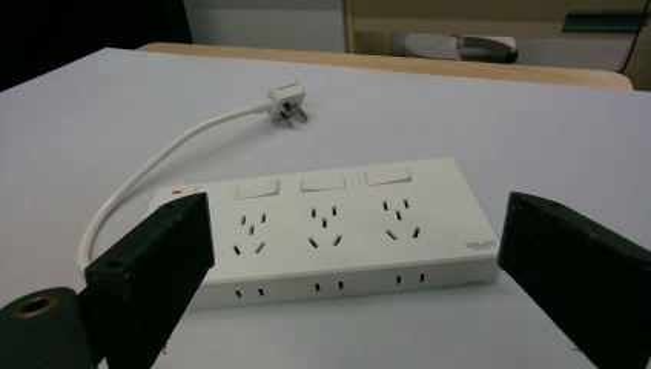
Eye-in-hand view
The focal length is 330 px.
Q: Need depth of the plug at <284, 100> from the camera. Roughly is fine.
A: ~12 inches.
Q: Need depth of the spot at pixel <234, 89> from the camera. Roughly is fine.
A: ~16 inches.
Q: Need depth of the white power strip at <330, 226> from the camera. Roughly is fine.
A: ~8 inches.
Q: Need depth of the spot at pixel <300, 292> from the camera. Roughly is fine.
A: ~7 inches.
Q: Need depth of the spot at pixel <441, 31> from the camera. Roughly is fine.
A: ~50 inches.
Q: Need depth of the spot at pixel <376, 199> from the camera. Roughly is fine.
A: ~8 inches.
